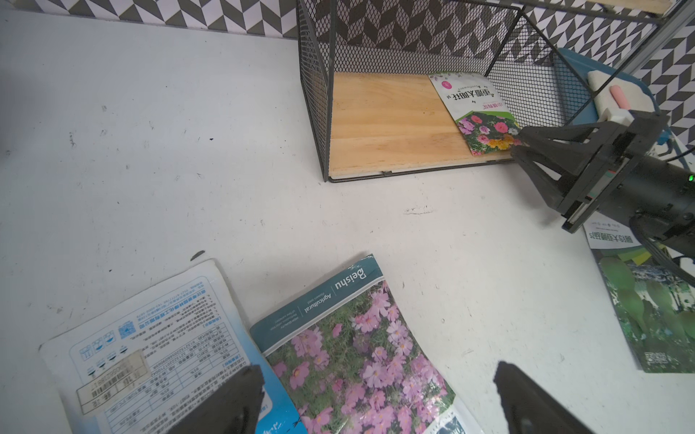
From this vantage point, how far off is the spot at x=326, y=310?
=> The spot at x=326, y=310 sits about 0.196 meters away.
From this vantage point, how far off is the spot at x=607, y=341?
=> The spot at x=607, y=341 sits about 0.249 meters away.
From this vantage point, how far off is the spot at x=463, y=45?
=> The spot at x=463, y=45 sits about 0.431 meters away.
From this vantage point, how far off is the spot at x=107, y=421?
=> The spot at x=107, y=421 sits about 0.148 meters away.
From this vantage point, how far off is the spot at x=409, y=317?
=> The spot at x=409, y=317 sits about 0.215 meters away.
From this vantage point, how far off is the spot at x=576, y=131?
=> The spot at x=576, y=131 sits about 0.249 meters away.
